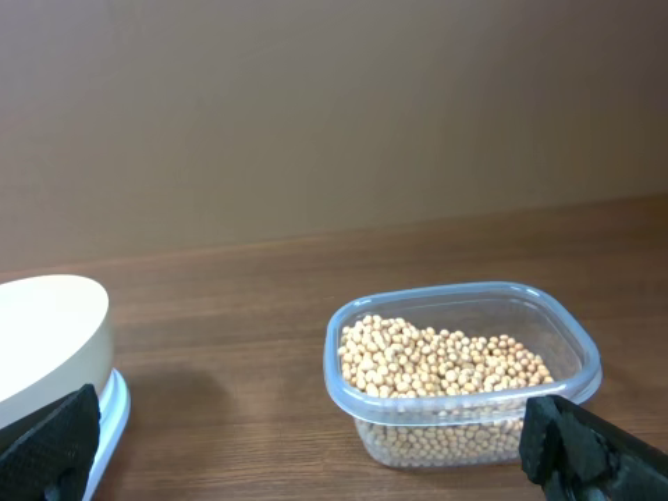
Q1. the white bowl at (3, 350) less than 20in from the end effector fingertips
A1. yep

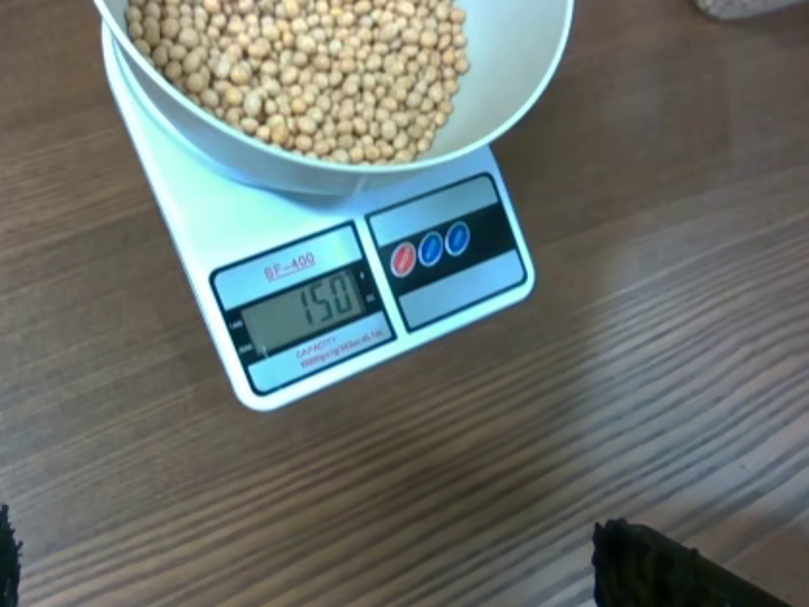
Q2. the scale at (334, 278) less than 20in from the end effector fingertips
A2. yep

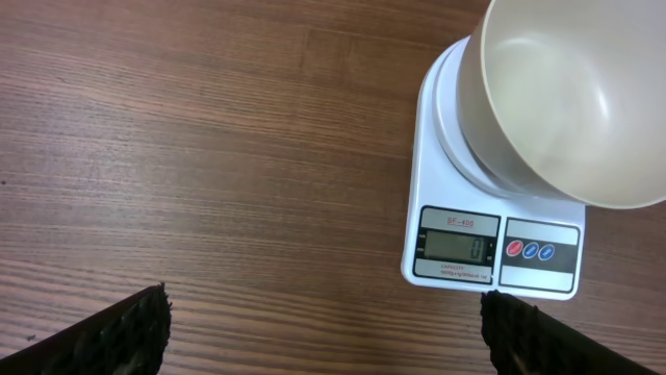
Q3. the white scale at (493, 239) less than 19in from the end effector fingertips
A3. yep

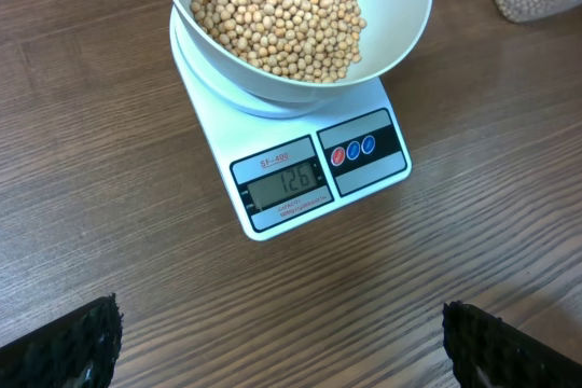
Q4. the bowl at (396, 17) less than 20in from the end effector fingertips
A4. yep

